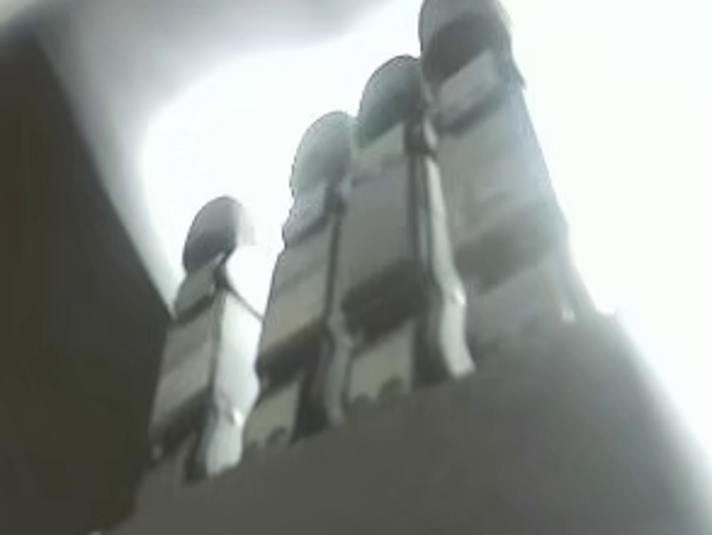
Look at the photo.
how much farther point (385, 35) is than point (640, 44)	0.07 m.
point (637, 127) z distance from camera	0.38 m.
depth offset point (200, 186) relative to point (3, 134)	-0.15 m.
